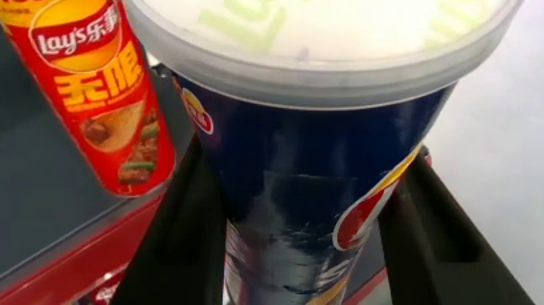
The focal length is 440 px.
How much distance lies between the surface at <523, 160> and the surface at <56, 209>, point to point? Answer: Approximately 1.61 meters
The surface at <476, 99> and the surface at <474, 153>: distance? Answer: Approximately 0.26 meters
Which lies at the greater depth: the surface at <476, 99> or the surface at <130, 171>? Answer: The surface at <476, 99>
Am I right that the surface at <474, 153> is closer to the camera than the surface at <111, 224>, or not? Answer: No
From this vantage point, how far off is the surface at <523, 160>? Answer: Approximately 1.56 meters
